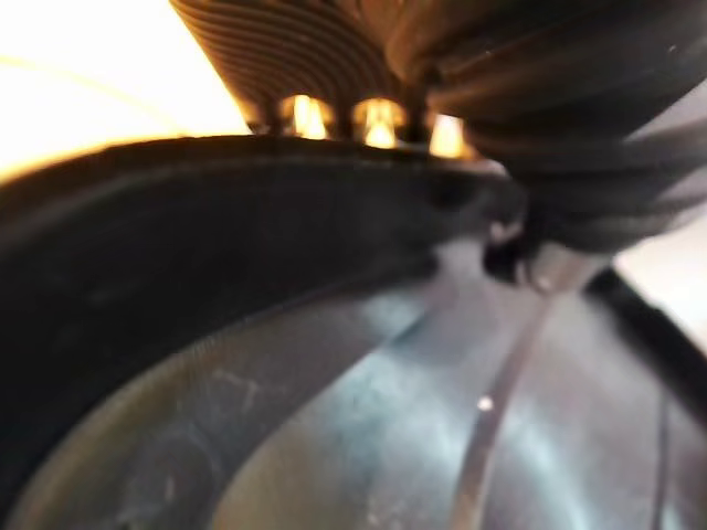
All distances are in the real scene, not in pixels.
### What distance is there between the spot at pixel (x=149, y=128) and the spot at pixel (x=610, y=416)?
about 246 millimetres

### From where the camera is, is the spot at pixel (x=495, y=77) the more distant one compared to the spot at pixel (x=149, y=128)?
no

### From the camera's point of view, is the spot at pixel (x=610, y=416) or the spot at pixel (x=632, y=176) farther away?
the spot at pixel (x=610, y=416)

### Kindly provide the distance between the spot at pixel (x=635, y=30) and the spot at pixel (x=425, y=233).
about 72 millimetres

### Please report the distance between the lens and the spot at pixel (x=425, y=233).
about 113 millimetres

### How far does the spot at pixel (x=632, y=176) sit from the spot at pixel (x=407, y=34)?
about 48 millimetres

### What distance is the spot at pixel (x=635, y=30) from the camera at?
about 46 millimetres

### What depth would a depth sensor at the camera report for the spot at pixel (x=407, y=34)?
about 65 millimetres

